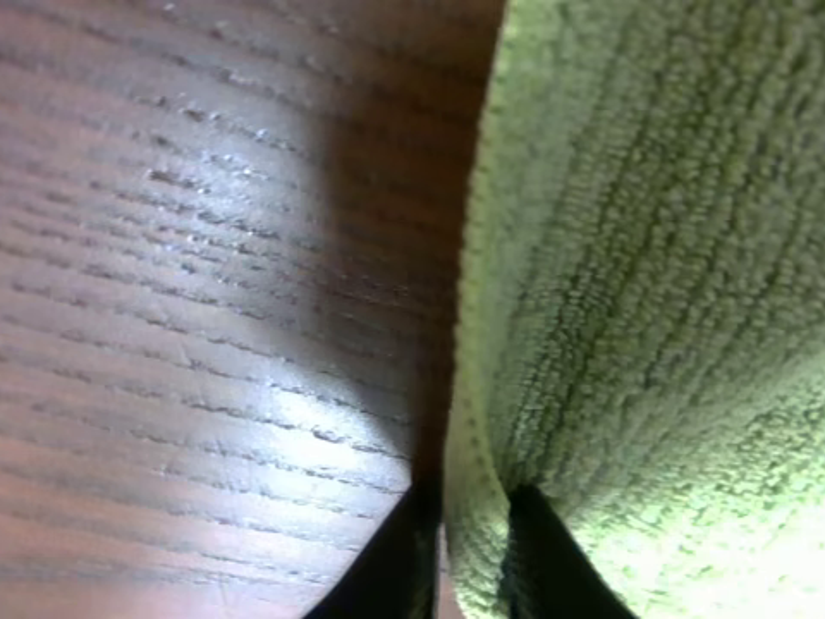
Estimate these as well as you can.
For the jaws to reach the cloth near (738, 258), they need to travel 1.4 in right, 1.8 in up and 0.1 in back.
